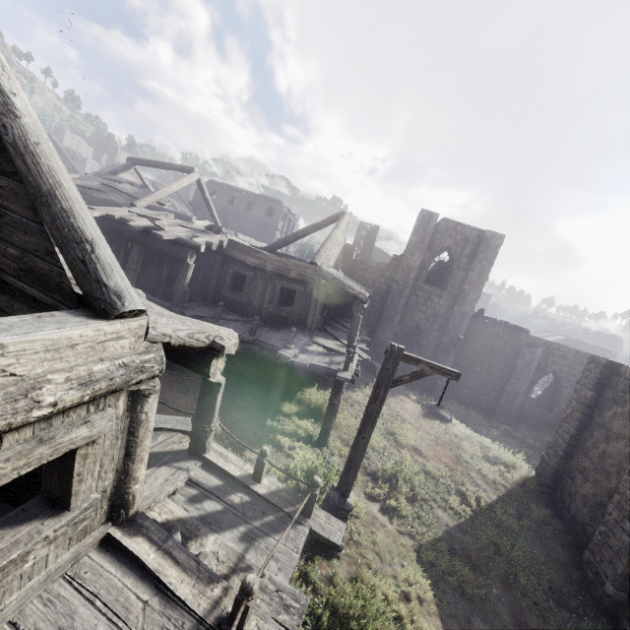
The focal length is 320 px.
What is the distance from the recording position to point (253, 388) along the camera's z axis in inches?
526

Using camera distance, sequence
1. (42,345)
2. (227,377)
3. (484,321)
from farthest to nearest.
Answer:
(484,321) > (227,377) > (42,345)

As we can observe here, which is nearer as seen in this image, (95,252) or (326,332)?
(95,252)

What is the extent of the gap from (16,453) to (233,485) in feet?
13.5

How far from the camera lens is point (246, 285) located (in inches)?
556

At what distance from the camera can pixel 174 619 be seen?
12.0ft

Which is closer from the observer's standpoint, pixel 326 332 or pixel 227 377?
pixel 227 377

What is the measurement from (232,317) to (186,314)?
1908 millimetres

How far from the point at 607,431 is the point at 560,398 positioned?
13.6 meters

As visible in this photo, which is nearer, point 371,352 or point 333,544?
point 333,544

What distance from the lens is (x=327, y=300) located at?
17500 mm

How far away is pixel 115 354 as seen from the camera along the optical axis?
10.7ft

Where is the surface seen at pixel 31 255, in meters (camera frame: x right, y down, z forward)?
(-3.21, -0.67, 3.57)

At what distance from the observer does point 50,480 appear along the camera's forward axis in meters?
3.36

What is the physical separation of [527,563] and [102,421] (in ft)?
37.9

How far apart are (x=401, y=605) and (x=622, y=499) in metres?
7.72

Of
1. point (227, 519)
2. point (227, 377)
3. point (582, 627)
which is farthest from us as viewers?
point (227, 377)

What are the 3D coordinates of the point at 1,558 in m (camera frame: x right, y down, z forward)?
(-2.81, 2.18, 2.82)

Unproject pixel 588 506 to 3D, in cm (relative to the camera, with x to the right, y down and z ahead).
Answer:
(924, 648, 1066)

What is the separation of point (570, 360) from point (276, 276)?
71.6 ft

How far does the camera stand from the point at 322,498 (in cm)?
805

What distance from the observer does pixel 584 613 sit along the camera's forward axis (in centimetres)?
822

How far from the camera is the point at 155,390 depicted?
3.86 metres
